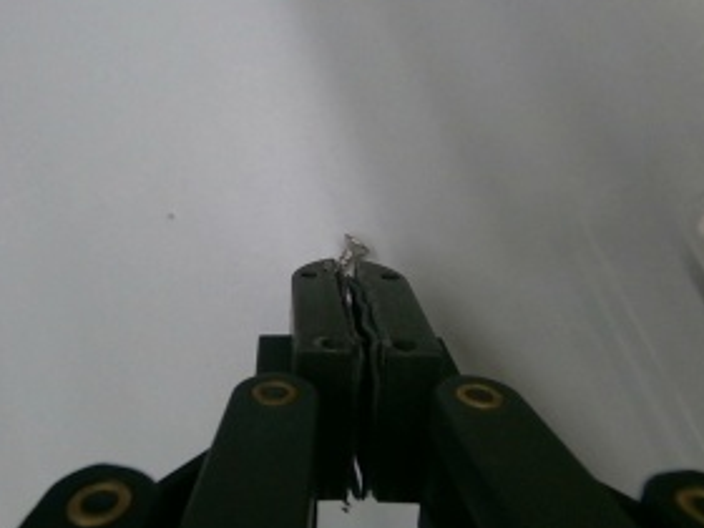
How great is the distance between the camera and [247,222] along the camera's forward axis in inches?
5.36

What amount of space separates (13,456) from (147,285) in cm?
5.4

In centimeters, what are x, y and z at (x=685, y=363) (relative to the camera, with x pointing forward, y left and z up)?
(12.3, -7.0, -2.1)

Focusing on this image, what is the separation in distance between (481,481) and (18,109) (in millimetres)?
157

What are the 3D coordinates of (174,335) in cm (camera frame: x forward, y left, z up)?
(13.1, 4.4, -1.8)

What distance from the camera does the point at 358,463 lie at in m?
0.082

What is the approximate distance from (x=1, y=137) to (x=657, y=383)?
0.177 meters

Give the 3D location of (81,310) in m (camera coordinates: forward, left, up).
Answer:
(0.134, 0.070, -0.012)

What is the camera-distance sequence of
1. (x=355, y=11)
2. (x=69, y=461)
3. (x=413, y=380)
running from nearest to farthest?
(x=413, y=380), (x=69, y=461), (x=355, y=11)

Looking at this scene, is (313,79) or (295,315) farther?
(313,79)

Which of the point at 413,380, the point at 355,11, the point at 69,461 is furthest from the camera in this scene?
the point at 355,11

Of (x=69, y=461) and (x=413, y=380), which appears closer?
(x=413, y=380)

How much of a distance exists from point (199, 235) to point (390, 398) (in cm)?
7.9

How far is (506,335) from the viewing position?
127 millimetres

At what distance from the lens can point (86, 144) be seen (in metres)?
0.144

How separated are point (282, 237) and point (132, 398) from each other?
0.177 ft

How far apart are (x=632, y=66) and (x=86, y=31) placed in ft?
0.480

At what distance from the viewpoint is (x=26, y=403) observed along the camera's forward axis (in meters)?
0.129

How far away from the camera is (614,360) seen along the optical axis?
0.124 metres

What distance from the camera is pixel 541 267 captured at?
0.425 ft

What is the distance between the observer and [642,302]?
0.127 metres

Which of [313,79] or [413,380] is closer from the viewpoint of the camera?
[413,380]

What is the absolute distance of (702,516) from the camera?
0.057 m
